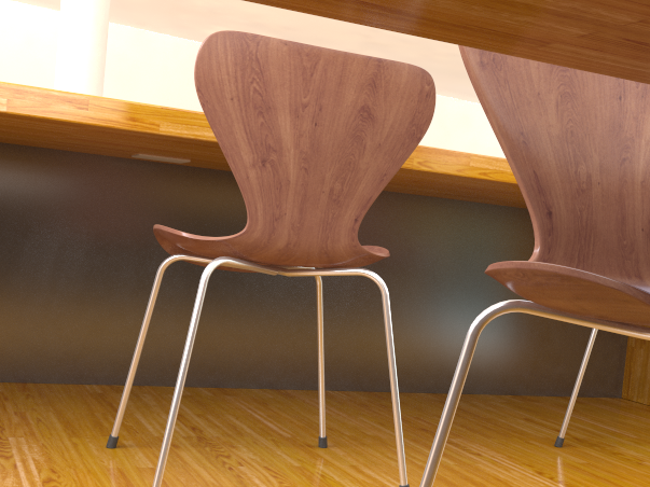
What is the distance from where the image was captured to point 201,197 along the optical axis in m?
2.44

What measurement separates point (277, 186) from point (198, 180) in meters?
1.01

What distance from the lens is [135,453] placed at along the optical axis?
1689 mm

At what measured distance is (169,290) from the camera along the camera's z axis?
7.92ft

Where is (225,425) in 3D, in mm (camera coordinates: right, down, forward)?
(-207, 381, 2003)

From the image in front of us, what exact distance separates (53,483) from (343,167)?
2.14ft

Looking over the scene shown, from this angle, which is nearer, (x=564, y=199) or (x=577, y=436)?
(x=564, y=199)

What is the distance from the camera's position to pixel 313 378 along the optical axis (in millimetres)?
2568

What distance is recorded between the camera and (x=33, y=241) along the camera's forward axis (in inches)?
90.3

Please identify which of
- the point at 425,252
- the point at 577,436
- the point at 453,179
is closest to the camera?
the point at 453,179

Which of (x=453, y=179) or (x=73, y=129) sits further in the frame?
(x=453, y=179)

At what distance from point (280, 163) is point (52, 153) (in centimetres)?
103

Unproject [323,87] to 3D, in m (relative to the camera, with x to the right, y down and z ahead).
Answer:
(0.00, -0.23, 1.45)

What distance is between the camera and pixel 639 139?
1.00m

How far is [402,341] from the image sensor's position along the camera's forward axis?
2663 millimetres

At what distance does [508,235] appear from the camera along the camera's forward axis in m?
2.78

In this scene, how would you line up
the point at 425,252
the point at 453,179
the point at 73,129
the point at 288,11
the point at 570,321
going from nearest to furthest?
the point at 570,321 → the point at 73,129 → the point at 453,179 → the point at 425,252 → the point at 288,11

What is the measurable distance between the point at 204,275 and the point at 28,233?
1.01 metres

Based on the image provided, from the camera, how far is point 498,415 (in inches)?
95.6

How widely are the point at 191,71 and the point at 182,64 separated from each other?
12cm

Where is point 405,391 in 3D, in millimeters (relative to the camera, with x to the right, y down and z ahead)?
(228, 418, 2673)

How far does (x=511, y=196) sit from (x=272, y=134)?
3.44 ft

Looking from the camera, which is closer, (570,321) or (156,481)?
(570,321)
